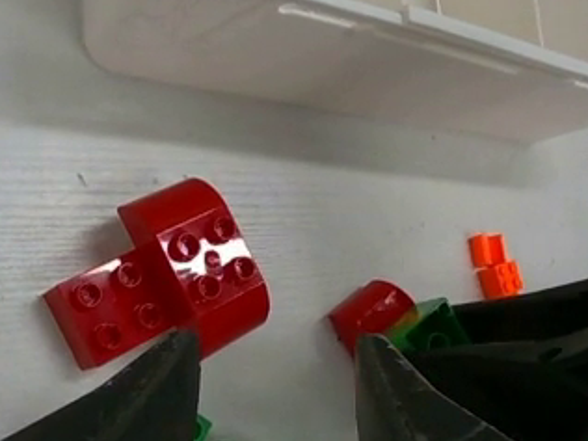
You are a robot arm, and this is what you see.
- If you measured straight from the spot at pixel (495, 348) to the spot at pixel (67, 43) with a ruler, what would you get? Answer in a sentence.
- The spot at pixel (495, 348) and the spot at pixel (67, 43) sit about 20.0 cm from each other.
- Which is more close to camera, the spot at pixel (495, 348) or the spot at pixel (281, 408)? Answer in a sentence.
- Of the spot at pixel (495, 348) and the spot at pixel (281, 408), the camera is closer to the spot at pixel (495, 348).
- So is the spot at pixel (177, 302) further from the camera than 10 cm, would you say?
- yes
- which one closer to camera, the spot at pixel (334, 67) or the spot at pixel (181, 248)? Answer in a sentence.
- In this photo, of the spot at pixel (334, 67) and the spot at pixel (181, 248), the one closer to the camera is the spot at pixel (181, 248).
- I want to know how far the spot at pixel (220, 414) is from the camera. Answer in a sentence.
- In camera coordinates, the spot at pixel (220, 414) has a depth of 28.5 cm.
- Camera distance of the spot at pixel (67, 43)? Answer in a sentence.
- The estimated depth of the spot at pixel (67, 43) from the camera is 29.1 cm.
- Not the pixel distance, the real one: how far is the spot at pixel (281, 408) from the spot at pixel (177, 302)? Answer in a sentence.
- From the spot at pixel (281, 408) to the spot at pixel (177, 302) it is 7.7 cm.
